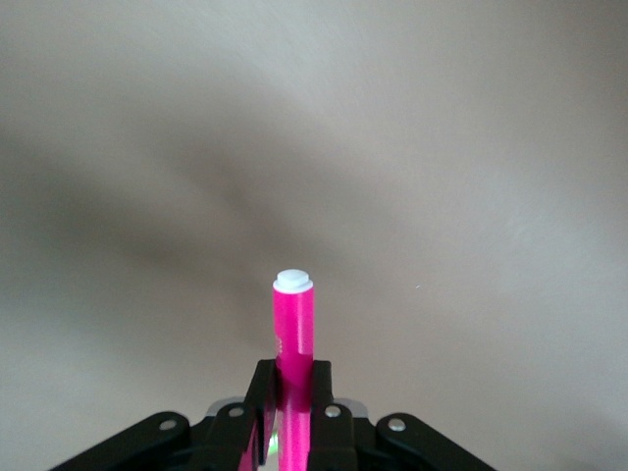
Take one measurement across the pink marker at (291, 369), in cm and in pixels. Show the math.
Real size ≈ 1.2 cm
Endpoints: (279, 369), (311, 369)
Size in pixels = 311 - 279 = 32 px
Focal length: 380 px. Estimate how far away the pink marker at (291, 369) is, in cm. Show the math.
Depth = focal length × real size / size in pixels = 380 × 1.2 / 32 = 14.2 cm
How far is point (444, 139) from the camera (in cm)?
28.9
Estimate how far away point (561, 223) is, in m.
0.334
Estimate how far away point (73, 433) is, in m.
0.359
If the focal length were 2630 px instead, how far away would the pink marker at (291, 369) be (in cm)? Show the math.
Depth = focal length × real size / size in pixels = 2630 × 1.2 / 32 = 98.6 cm
